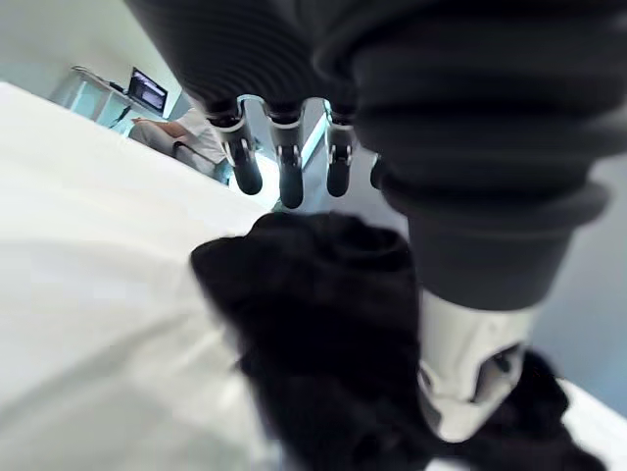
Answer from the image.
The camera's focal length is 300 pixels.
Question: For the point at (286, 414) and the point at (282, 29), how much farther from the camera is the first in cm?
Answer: 7.3 cm

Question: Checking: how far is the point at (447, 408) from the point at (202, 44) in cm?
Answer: 11.4 cm

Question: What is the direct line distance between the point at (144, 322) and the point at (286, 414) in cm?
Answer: 7.4 cm

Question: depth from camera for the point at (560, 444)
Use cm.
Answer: 17.1 cm

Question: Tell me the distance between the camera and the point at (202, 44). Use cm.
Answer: 7.1 cm

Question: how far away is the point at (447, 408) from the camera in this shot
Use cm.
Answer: 8.3 cm

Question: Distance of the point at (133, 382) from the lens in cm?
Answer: 7.1 cm

